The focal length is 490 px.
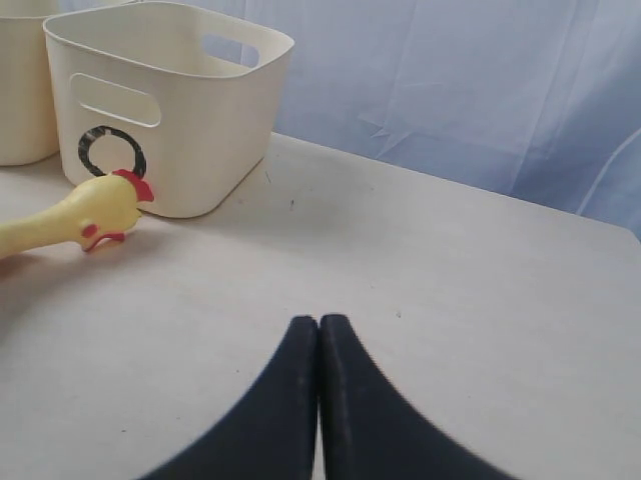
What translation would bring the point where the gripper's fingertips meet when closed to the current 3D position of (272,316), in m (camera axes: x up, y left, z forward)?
(-0.042, 0.035, 0.256)

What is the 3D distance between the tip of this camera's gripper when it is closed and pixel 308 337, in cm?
2.0

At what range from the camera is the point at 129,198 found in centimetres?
40.1

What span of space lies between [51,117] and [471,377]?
0.451 m

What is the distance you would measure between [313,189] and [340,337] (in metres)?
0.468

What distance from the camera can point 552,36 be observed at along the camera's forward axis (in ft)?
2.163

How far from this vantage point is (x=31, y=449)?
0.258 metres

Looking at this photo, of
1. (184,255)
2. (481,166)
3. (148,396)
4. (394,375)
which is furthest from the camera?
(481,166)

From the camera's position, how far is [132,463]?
0.862ft

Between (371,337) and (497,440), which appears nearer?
(497,440)

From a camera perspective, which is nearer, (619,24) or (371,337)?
(371,337)

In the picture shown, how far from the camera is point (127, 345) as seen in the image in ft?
1.071

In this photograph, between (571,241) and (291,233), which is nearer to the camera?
(291,233)

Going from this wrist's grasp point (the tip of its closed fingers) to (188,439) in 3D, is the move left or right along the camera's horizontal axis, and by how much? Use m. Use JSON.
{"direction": "left", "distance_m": 0.073}

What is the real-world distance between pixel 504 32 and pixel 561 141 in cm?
18.0

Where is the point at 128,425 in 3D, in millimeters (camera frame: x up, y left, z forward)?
(-116, 108, 280)

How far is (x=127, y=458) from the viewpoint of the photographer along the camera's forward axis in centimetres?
26.5

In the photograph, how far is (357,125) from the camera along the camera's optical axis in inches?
30.97

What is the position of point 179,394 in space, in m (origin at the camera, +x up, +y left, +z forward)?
(-0.107, 0.086, 0.303)

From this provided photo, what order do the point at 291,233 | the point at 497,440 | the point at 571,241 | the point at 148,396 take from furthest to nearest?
1. the point at 571,241
2. the point at 291,233
3. the point at 497,440
4. the point at 148,396

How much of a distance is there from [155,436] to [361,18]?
611mm

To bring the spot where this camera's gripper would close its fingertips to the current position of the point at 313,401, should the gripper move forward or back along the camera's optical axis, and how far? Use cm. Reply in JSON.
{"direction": "back", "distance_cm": 3.2}

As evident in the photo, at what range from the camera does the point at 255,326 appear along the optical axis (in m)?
0.364

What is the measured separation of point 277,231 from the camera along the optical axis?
47.7 centimetres

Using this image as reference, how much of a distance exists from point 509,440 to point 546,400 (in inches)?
2.20

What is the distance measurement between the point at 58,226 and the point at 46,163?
0.558ft

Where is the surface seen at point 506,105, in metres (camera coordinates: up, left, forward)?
(0.165, -0.269, 0.717)
